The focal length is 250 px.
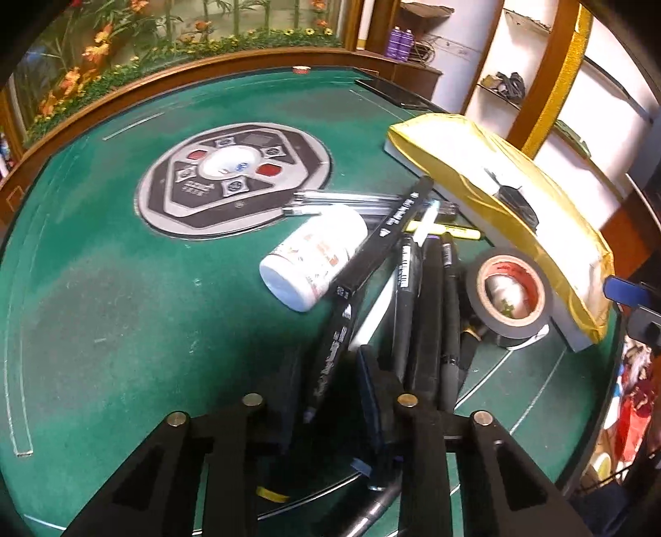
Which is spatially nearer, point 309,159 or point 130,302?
point 130,302

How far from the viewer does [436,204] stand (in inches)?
7.19

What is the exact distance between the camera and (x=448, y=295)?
0.440 feet

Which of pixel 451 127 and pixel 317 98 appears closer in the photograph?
pixel 451 127

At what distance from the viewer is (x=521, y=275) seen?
125 mm

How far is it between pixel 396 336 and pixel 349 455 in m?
0.07

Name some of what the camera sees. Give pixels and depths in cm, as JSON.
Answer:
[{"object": "black marker", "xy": [337, 351], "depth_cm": 11.8}, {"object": "tape roll", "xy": [510, 295], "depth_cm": 12.5}, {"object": "labelled white bottle", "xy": [314, 258], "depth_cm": 12.3}]

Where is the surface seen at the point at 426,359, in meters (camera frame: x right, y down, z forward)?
(0.047, 0.035, 0.109)

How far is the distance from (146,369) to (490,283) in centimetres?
21.0

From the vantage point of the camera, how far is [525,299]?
0.394ft

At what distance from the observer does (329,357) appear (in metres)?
0.12

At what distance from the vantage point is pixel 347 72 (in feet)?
1.57

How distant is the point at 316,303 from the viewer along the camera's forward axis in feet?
0.48

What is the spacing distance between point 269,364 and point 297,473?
0.06m

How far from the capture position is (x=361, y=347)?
0.12 meters

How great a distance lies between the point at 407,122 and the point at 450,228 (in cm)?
14.1

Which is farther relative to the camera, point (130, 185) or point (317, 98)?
point (317, 98)

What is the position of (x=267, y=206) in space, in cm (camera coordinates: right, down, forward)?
(-4.5, -6.0, 18.4)
